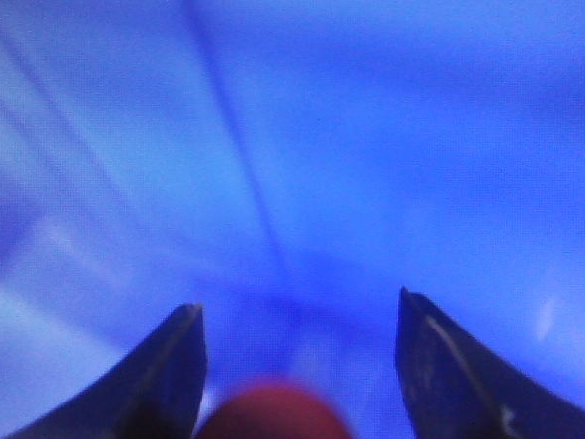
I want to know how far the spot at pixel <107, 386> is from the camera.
Around 8.1 centimeters
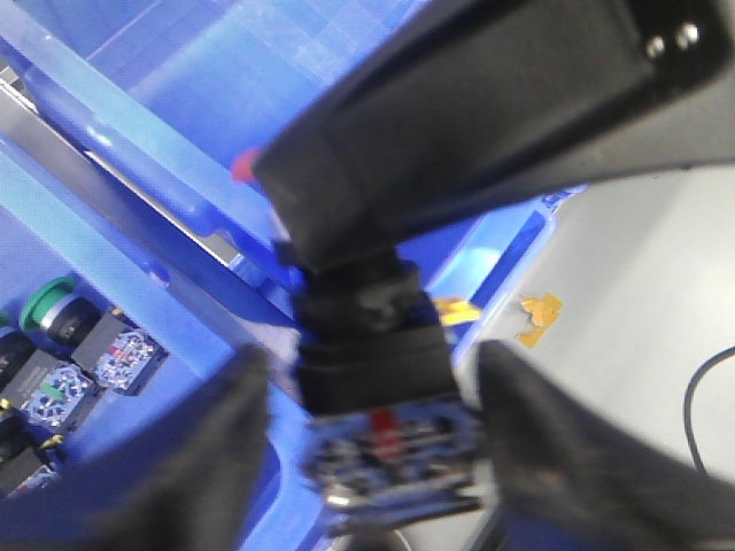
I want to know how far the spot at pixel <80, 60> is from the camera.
Around 24.7 centimeters
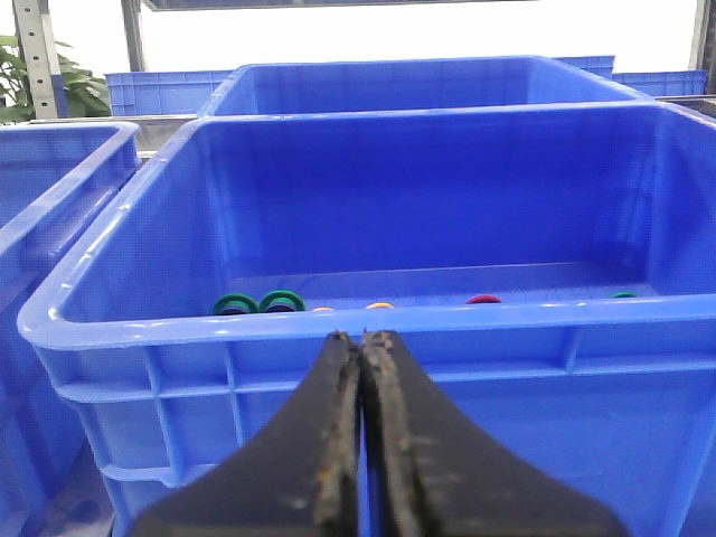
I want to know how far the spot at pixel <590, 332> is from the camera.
Around 21.3 centimeters
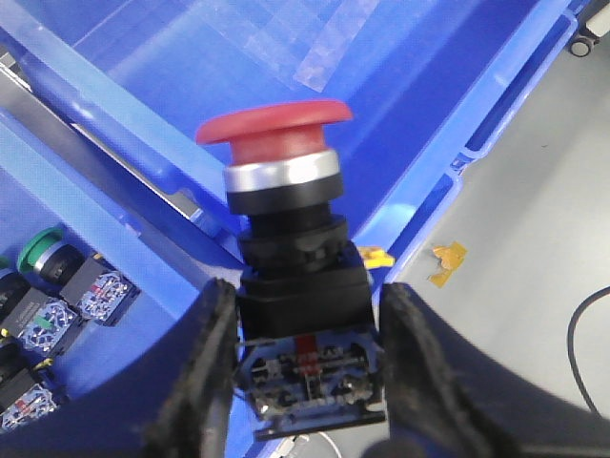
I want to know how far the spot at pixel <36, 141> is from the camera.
Around 23.0 centimeters
